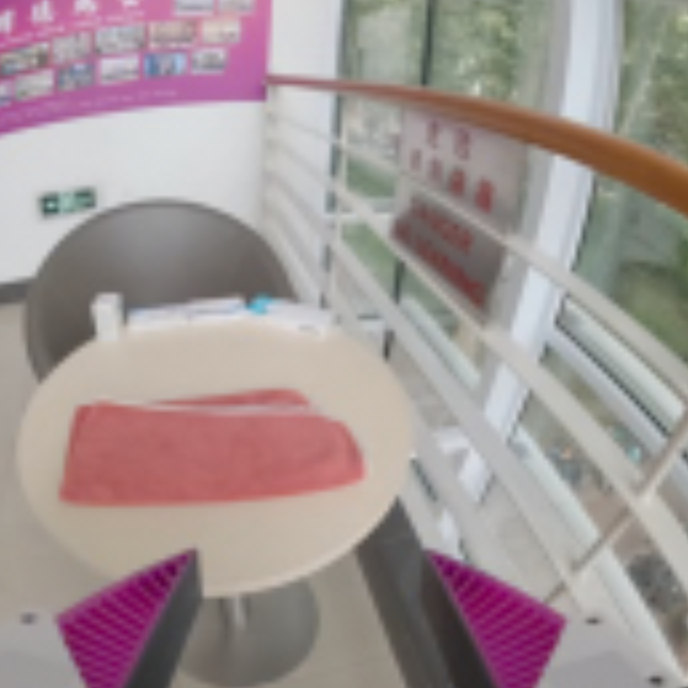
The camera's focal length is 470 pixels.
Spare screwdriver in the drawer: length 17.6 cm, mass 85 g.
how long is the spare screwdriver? The spare screwdriver is 17.6 cm long.
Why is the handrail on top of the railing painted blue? The handrail isn't blue, it's a brownish-orange wood colour.
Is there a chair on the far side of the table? Yes, a grey one.
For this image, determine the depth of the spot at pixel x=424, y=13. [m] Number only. 2.24
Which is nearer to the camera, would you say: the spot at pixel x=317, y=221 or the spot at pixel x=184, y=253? spot at pixel x=184, y=253
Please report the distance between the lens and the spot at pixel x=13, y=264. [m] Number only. 2.24
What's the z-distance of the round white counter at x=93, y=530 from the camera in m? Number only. 0.46
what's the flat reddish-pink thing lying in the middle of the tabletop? It's a folded cloth that looks like a towel.
